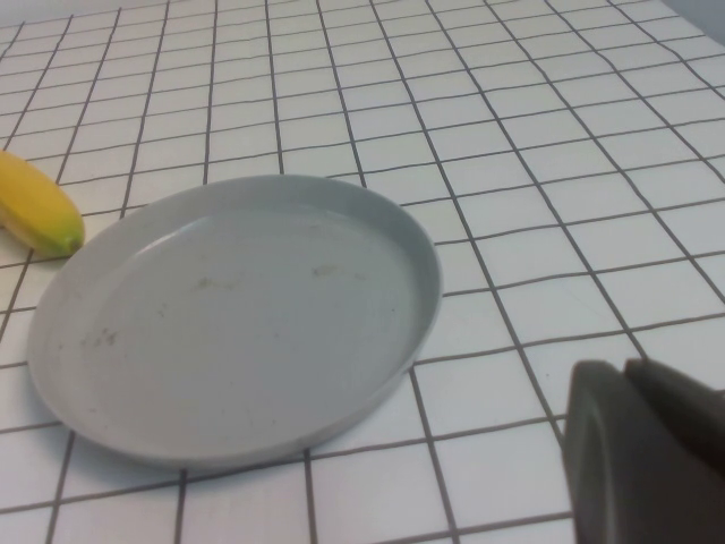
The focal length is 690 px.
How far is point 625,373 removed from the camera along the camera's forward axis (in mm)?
111

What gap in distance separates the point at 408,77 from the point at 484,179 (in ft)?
0.50

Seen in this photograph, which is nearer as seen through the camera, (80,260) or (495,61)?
(80,260)

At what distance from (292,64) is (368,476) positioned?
1.306 ft

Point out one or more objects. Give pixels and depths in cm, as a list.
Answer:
- grey plate (228, 319): 33.8 cm

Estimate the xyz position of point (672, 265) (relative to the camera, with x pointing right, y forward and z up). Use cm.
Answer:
(15.4, 34.3, 1.0)

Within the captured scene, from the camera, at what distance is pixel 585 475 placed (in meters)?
0.08

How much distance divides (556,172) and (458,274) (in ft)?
0.36

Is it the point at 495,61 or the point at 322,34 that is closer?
the point at 495,61

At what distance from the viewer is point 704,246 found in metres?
0.35

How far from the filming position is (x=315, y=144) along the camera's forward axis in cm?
46.4

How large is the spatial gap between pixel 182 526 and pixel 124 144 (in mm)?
315

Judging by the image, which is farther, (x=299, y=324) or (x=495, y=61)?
(x=495, y=61)

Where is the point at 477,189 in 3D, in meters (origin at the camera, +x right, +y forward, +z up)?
(0.070, 0.408, 0.058)

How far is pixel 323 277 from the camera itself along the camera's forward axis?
13.93 inches

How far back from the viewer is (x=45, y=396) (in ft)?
0.96

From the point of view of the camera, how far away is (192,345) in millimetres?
327

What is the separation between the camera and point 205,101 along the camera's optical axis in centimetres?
53.0
